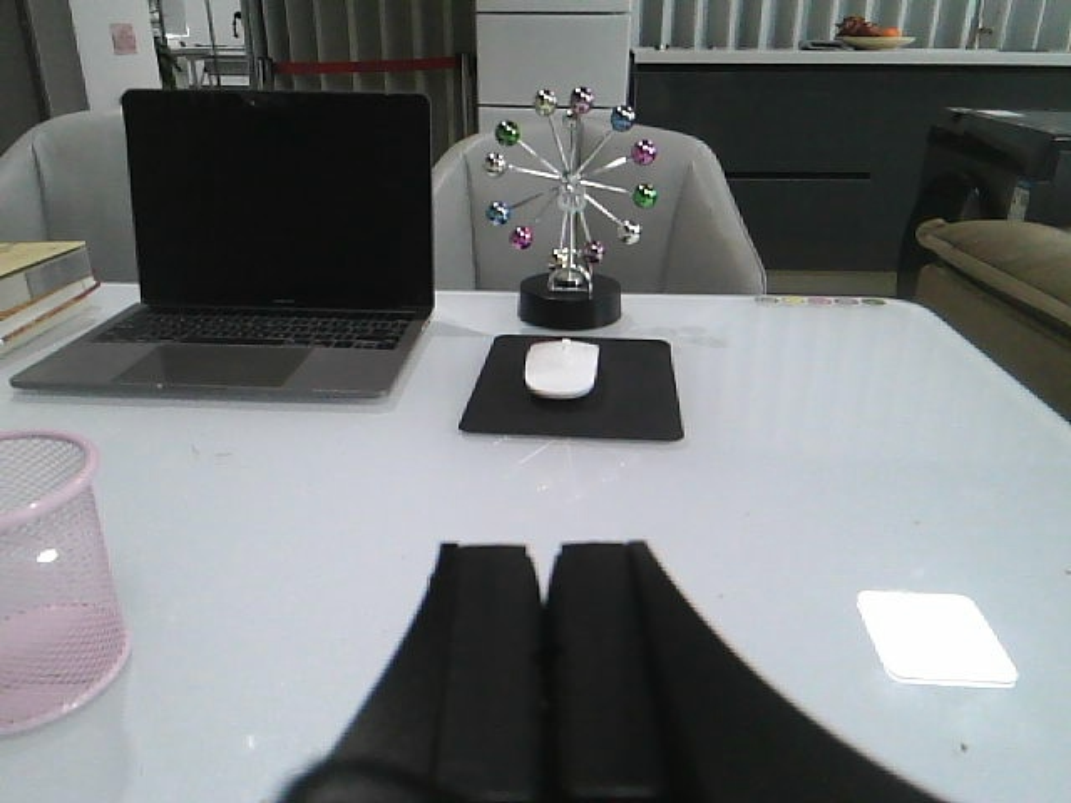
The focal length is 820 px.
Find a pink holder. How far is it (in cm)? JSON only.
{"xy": [64, 643], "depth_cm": 35.0}
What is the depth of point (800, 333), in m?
0.783
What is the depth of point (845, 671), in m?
0.376
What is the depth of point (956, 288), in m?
1.455
